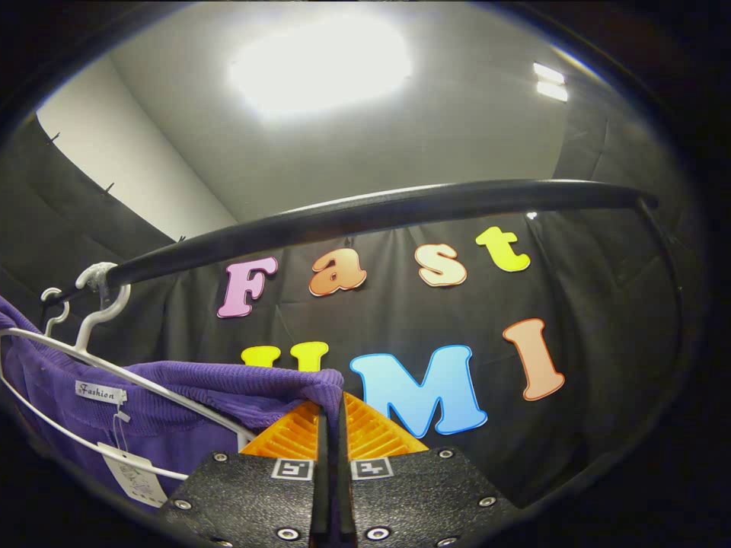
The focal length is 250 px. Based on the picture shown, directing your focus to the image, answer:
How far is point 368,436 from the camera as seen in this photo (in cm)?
8.8

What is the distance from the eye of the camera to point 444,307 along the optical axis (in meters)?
0.726

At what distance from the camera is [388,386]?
1.844ft

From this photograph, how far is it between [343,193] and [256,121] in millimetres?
1167

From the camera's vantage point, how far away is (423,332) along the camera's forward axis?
674 mm

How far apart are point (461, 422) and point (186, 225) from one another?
2416 millimetres

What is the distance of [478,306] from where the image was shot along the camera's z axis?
0.700 m

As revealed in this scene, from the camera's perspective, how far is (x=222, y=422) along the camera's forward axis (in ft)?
0.357

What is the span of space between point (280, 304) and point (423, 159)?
1893 mm

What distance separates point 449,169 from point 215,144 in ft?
7.254

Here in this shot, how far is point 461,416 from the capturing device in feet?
1.511

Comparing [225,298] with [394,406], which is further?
[225,298]

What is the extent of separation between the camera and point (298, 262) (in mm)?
1006

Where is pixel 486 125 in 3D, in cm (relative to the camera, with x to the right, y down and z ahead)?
(110.6, -143.4, 152.7)

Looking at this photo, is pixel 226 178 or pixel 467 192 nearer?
pixel 467 192

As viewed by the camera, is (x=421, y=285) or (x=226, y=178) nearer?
(x=421, y=285)

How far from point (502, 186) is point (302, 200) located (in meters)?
2.492

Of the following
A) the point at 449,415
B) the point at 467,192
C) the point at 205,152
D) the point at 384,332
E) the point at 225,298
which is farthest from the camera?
the point at 205,152

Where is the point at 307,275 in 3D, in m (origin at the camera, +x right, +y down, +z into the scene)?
(-0.228, 0.008, 0.941)

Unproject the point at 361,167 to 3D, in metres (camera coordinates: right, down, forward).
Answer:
(-0.010, -1.092, 2.031)

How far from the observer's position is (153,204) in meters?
1.374

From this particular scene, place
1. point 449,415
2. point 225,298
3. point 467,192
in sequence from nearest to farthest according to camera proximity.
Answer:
point 467,192, point 449,415, point 225,298

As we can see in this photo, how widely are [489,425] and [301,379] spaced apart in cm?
57.2
